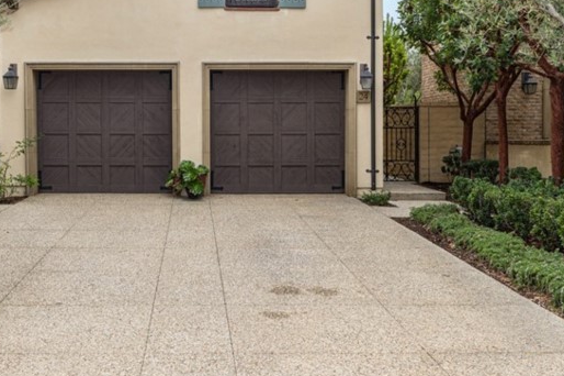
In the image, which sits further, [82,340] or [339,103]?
[339,103]

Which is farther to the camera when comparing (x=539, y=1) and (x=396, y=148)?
(x=396, y=148)

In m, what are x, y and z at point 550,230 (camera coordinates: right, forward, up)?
(2.73, 7.39, -0.42)

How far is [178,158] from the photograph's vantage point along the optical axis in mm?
12135

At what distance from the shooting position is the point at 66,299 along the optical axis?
18.3ft

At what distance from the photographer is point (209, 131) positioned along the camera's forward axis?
1227 centimetres

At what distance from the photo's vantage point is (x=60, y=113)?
12031mm

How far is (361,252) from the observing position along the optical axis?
7.83m

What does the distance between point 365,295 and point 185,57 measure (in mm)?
7176

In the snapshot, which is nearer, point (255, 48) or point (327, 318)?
point (327, 318)

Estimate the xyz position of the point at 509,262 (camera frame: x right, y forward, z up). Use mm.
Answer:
(2176, 6921, -706)

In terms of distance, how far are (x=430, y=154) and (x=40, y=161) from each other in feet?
27.5

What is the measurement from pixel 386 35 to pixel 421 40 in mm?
8377

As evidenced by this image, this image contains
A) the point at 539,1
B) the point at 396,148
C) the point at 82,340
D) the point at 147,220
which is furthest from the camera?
the point at 396,148

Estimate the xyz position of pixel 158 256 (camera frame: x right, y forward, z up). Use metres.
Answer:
(-1.37, 7.26, -0.75)

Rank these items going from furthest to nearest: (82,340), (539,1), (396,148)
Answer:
(396,148) → (539,1) → (82,340)

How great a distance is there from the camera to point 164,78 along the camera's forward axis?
12224 millimetres

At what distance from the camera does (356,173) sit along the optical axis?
1253 cm

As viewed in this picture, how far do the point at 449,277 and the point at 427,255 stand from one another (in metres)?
0.98

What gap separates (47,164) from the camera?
12.1 m

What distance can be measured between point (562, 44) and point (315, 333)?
4.62 meters

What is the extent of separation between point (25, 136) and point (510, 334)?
925 cm

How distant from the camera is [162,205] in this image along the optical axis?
11.0 m
